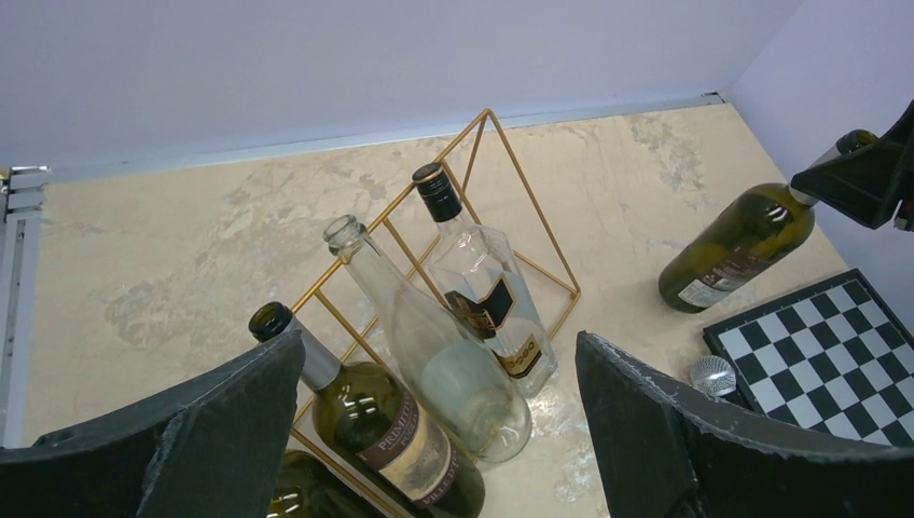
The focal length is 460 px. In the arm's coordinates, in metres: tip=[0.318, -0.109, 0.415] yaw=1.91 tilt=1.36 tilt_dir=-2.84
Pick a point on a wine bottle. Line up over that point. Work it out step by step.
Wine bottle: pixel (375, 426)
Spot straight below the gripper: (403, 449)
Error right in the image ≈ -0.023 m
Error up in the image ≈ 0.013 m
Image right, in the arm's axes = (cos(yaw), sin(yaw)) = (cos(1.91), sin(1.91)) = (-0.333, 0.943)
Image up, in the arm's axes = (-sin(yaw), cos(yaw)) = (-0.943, -0.333)
Move = error right * image right + error up * image up = -0.023 * (-0.333, 0.943) + 0.013 * (-0.943, -0.333) = (-0.005, -0.026) m
Target = tip + move = (0.318, -0.109) + (-0.005, -0.026) = (0.313, -0.135) m
Length of the move = sqrt((-0.005)^2 + (-0.026)^2) = 0.026 m
Lined up already (within 0.02 m)? 0.026 >= 0.02, so no
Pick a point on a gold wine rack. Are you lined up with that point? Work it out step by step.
Gold wine rack: pixel (313, 447)
Spot straight below the gripper: (403, 449)
Error right in the image ≈ -0.070 m
Error up in the image ≈ 0.001 m
Image right, in the arm's axes = (cos(yaw), sin(yaw)) = (cos(1.91), sin(1.91)) = (-0.333, 0.943)
Image up, in the arm's axes = (-sin(yaw), cos(yaw)) = (-0.943, -0.333)
Move = error right * image right + error up * image up = -0.070 * (-0.333, 0.943) + 0.001 * (-0.943, -0.333) = (0.022, -0.066) m
Target = tip + move = (0.318, -0.109) + (0.022, -0.066) = (0.340, -0.175) m
Length of the move = sqrt(0.022^2 + (-0.066)^2) = 0.070 m
Lined up (within 0.02 m)? 0.070 >= 0.02, so no
